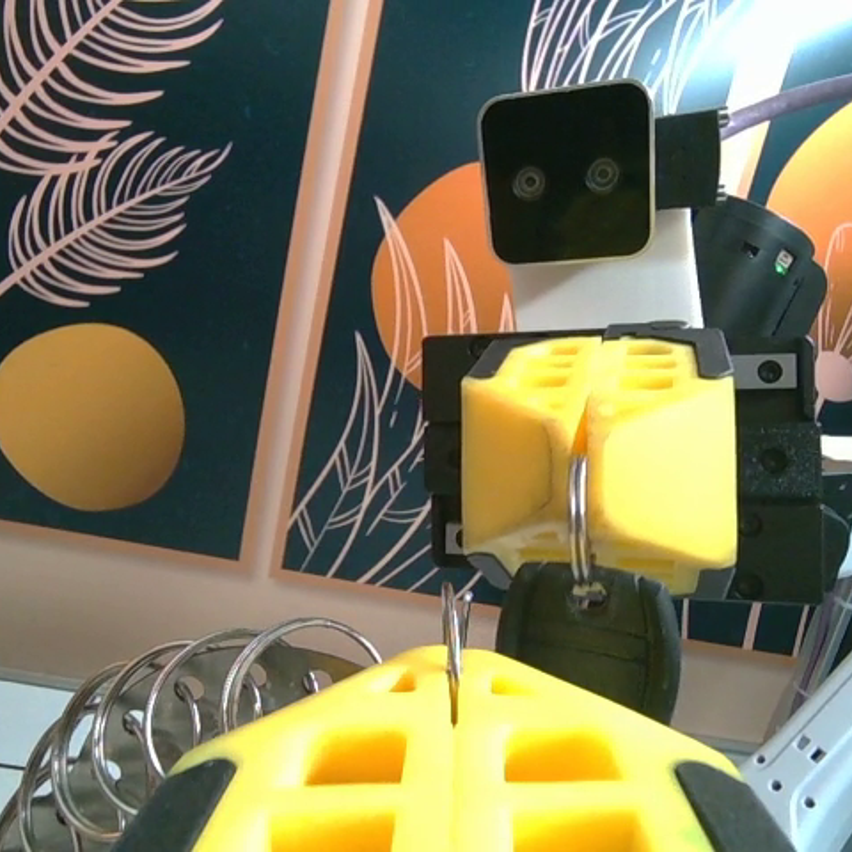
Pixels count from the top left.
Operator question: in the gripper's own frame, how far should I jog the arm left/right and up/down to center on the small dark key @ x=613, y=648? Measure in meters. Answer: You'd move 0.035m right and 0.034m down.
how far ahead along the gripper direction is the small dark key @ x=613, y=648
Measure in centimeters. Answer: Something like 4.2cm.
